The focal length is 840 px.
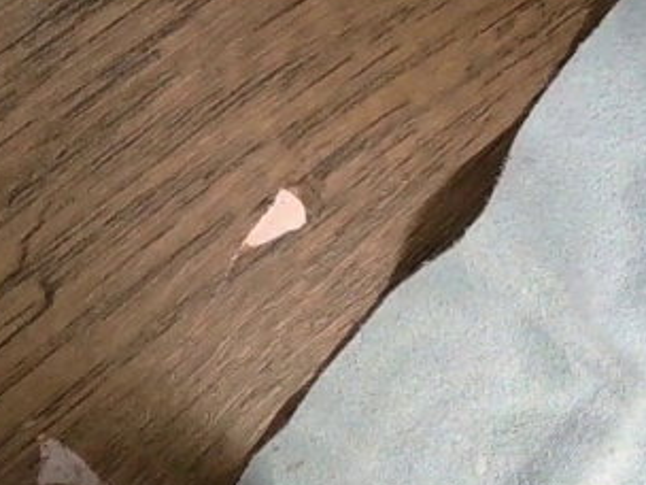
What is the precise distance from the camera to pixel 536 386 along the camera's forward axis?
0.111 meters

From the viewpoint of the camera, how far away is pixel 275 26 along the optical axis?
96 mm

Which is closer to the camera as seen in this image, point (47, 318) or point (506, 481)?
point (47, 318)

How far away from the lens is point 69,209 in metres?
0.089

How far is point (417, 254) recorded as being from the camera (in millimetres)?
104

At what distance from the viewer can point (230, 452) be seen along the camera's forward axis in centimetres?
9.7

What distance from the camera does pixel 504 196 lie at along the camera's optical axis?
4.26 inches

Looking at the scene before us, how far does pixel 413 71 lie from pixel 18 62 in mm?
47

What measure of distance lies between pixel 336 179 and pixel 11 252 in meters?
0.038

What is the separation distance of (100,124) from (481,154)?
0.047 metres

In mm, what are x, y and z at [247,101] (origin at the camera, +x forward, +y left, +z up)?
(96, 9, 16)

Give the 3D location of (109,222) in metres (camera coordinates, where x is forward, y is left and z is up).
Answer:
(0.091, 0.024, 0.002)

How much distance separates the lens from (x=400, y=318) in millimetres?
104

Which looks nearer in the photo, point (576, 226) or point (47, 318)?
point (47, 318)

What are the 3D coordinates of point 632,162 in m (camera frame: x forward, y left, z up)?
(0.115, -0.041, 0.011)

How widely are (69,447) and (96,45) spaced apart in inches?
1.74

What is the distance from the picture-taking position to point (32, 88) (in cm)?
8.7

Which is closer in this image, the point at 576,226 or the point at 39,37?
the point at 39,37

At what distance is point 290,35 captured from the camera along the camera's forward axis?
9.7cm

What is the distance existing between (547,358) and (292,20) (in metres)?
0.054
